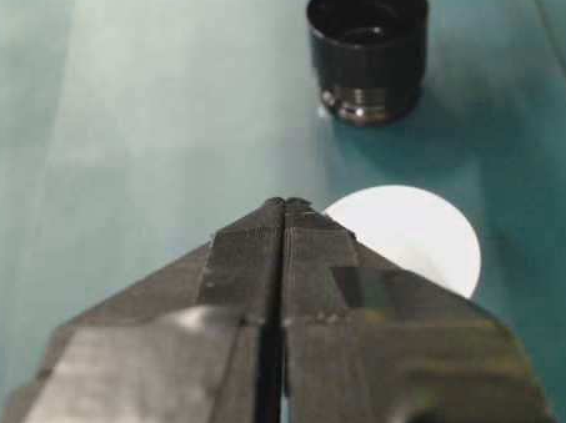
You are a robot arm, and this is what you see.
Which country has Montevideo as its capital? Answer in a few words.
Uruguay
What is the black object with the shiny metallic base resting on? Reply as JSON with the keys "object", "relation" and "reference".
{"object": "black object with shiny metallic base", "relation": "on", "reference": "teal surface"}
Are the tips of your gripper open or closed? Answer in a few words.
Closed, tips together
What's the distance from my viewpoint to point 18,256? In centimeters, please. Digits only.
46
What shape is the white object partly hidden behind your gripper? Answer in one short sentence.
The white object is round.
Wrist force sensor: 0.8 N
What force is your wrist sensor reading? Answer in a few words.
0.8 N
